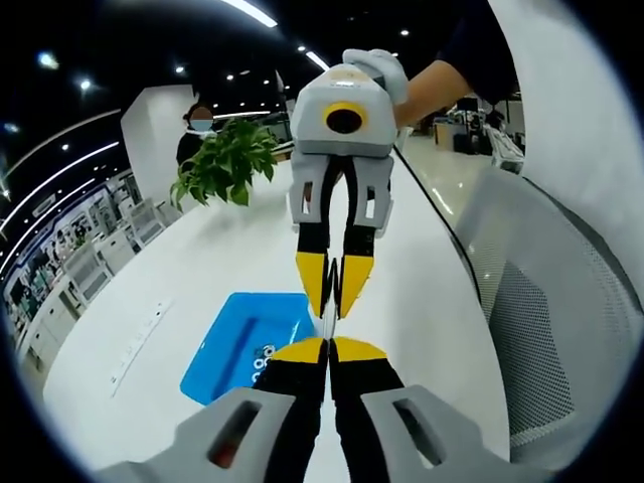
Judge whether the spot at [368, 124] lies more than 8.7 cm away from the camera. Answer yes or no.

Yes.

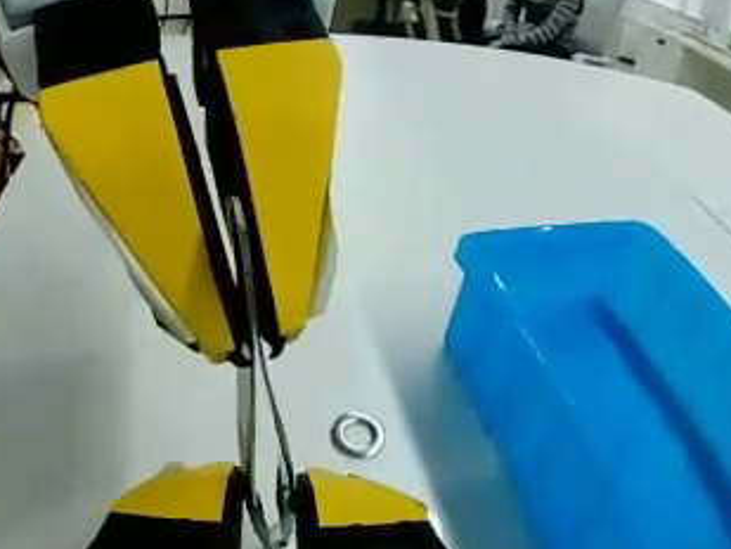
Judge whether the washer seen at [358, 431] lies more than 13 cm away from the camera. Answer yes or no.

Yes.

